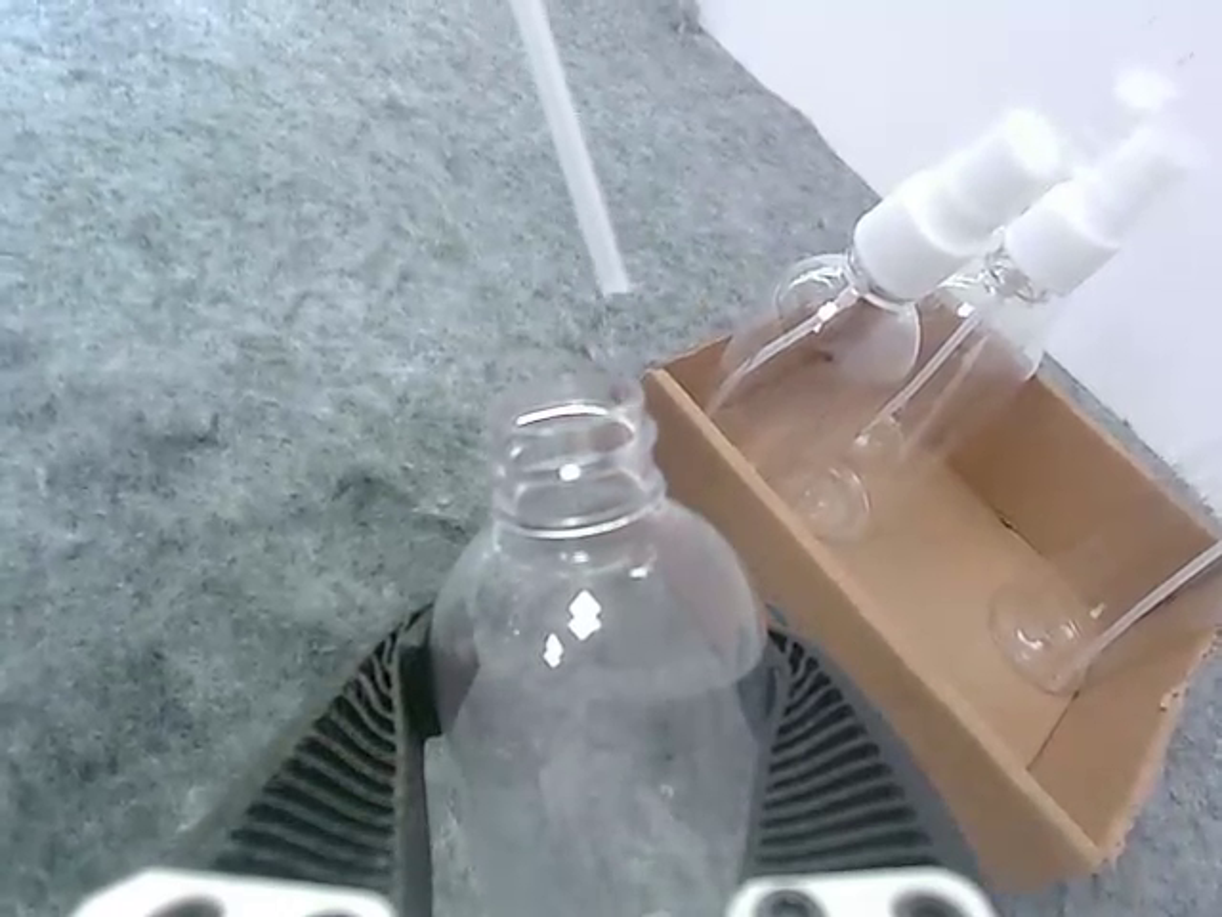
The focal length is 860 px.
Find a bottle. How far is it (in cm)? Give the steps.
Pixel: (575, 698)
Endpoints: (432, 641), (762, 647)
Apparent size = sqrt((762 - 432)^2 + (647 - 641)^2) = 330 px
Actual size: about 4.4 cm
Distance from the camera = focal length * actual size / apparent size = 860 * 4.4 / 330 = 11.5 cm
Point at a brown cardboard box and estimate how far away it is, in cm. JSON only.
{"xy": [999, 511], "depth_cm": 32.9}
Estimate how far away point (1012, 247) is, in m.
0.219
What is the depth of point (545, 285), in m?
0.301
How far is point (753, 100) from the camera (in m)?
0.460
